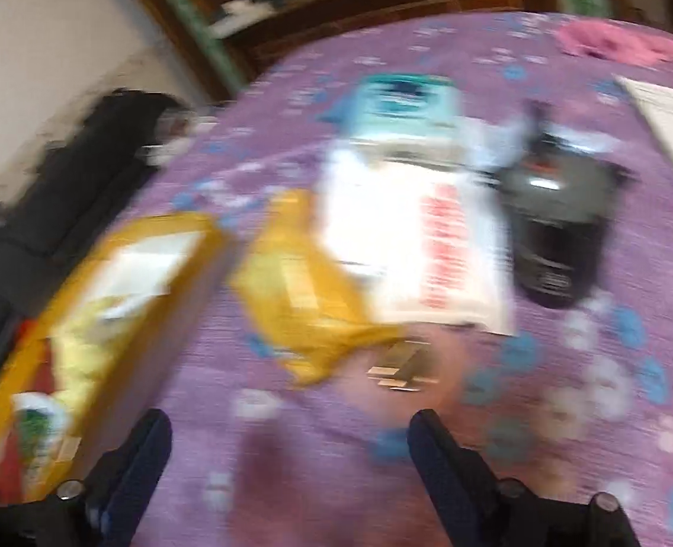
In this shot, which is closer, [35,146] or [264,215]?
[264,215]

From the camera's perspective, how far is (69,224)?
3.150 ft

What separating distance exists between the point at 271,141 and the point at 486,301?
0.323m

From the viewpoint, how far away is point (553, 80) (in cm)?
28.6

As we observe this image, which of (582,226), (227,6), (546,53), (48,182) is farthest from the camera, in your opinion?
(227,6)

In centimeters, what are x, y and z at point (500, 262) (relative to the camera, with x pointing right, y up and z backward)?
(7.5, 0.6, -15.5)

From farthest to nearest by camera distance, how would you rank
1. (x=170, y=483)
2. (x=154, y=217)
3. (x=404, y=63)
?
(x=404, y=63) > (x=154, y=217) > (x=170, y=483)

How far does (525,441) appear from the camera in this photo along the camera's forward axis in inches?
4.80

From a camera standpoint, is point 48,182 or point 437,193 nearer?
point 437,193

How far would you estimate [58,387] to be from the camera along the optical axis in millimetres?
186

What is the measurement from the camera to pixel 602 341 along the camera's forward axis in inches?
5.27

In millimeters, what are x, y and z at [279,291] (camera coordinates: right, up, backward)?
(-23, -7, -148)

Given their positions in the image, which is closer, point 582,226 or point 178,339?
point 582,226

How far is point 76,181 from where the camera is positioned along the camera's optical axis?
3.274 ft

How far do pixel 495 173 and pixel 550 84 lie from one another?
0.243 meters

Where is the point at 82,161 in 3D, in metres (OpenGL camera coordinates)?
(-0.880, 0.431, -1.020)

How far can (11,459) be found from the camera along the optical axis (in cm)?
17.0

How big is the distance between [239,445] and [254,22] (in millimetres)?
1450

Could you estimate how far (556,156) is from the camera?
5.59 inches

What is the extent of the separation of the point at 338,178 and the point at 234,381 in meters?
0.125

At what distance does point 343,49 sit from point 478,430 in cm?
62.4

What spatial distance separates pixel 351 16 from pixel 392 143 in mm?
1151

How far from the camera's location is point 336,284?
153mm
